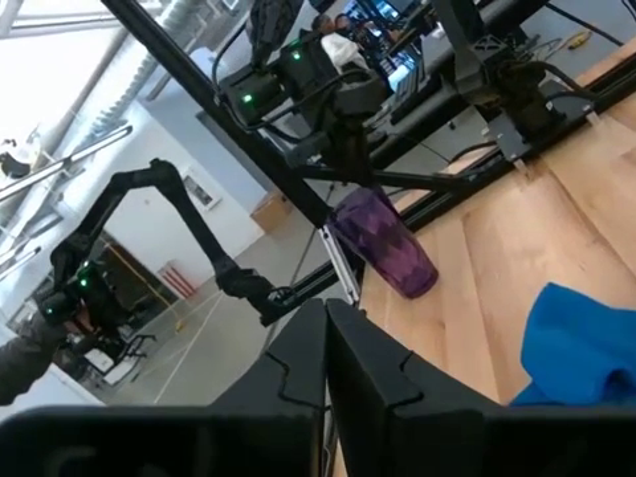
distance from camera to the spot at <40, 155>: 368.8 centimeters
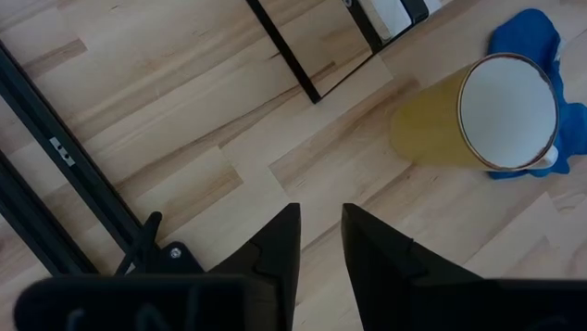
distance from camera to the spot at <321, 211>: 32.5 centimeters
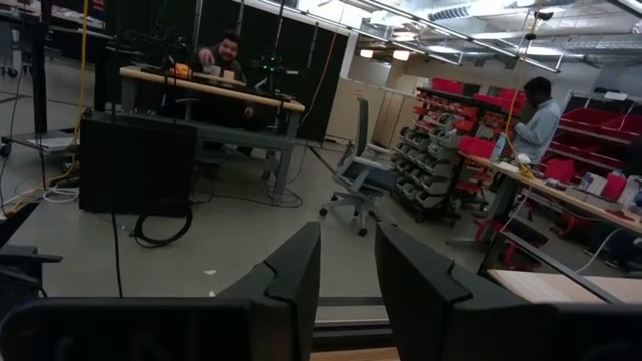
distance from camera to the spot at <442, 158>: 323.4 centimeters
